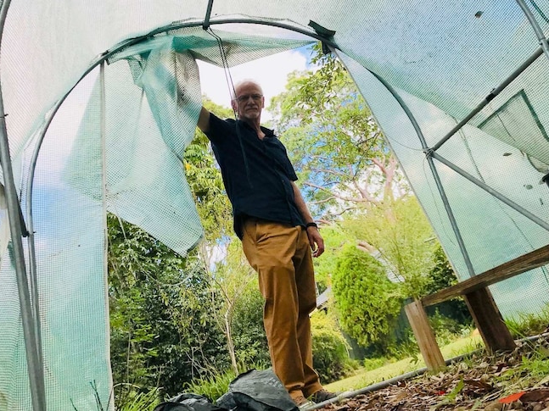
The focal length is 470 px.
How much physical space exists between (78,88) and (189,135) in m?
0.68

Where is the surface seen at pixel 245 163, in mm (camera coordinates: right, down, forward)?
(-140, -202, 2270)

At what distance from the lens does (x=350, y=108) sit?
28.0ft

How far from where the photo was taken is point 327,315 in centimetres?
796

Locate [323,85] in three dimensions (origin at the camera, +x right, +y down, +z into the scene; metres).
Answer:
(0.61, -1.49, 5.78)

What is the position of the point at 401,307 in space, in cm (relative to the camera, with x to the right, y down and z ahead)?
(199, 159, 733)

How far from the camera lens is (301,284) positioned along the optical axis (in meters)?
2.33

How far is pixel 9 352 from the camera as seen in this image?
1846 millimetres

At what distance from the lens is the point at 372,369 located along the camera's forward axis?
6.89 metres

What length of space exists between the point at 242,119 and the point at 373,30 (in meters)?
0.86

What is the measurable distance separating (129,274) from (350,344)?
3.93 metres

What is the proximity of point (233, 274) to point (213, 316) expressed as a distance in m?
0.58

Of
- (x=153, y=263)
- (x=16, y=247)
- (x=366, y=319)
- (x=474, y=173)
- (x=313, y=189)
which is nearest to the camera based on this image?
(x=16, y=247)

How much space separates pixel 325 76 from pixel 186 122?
2857 millimetres

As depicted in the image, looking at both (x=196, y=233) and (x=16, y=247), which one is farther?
(x=196, y=233)

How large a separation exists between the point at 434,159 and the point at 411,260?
14.7ft

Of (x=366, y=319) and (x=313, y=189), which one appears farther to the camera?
(x=313, y=189)

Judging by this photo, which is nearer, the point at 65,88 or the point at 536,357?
the point at 536,357

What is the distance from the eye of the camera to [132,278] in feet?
18.7

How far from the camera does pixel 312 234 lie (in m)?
2.45

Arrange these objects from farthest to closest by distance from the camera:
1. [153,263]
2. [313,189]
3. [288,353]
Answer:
[313,189] → [153,263] → [288,353]

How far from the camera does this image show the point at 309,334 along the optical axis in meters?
2.28

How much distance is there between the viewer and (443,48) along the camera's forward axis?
2320 millimetres
